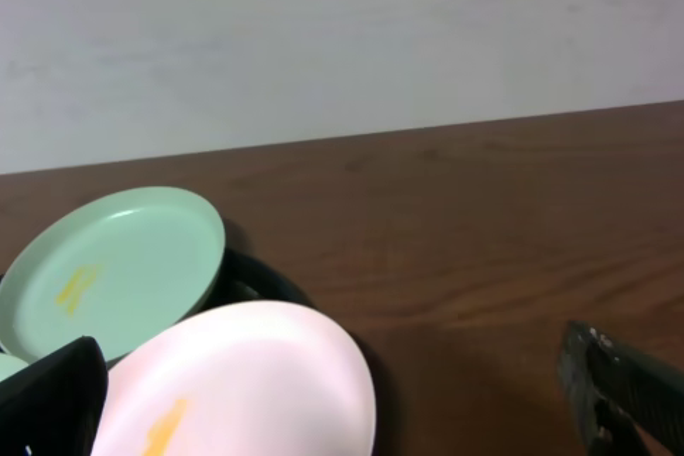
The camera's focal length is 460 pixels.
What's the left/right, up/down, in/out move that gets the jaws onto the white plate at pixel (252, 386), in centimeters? Should be 4.0 centimeters left, 14.3 centimeters down and 13.0 centimeters forward.
